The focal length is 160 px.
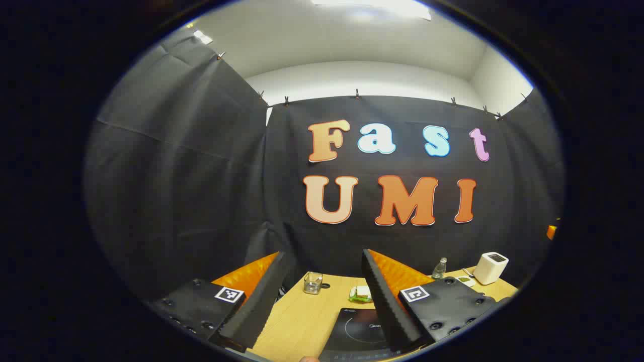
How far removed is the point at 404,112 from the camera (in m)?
0.848

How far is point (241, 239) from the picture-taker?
30.50 inches

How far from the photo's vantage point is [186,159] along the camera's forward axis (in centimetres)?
47.4

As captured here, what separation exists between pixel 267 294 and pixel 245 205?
879mm

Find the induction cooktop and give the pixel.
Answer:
(360, 329)

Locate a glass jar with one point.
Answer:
(312, 283)

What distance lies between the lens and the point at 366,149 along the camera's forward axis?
0.899m

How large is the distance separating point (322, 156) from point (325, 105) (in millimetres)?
455

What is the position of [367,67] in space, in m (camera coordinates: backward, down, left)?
(-1.164, -1.309, -0.455)

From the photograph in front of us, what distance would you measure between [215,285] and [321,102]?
125.0 cm

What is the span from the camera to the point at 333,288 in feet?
2.184

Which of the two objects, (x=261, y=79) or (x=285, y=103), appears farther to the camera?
(x=261, y=79)

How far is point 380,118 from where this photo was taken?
90.1cm

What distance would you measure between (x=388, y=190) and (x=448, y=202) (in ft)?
1.227

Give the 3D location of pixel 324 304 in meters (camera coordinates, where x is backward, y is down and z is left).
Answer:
(-0.505, 0.597, -0.012)

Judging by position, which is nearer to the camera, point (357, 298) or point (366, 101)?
point (357, 298)

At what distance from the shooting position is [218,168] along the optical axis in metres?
0.663

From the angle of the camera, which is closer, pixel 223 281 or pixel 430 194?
pixel 223 281

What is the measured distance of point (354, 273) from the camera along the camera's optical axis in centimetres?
82.3
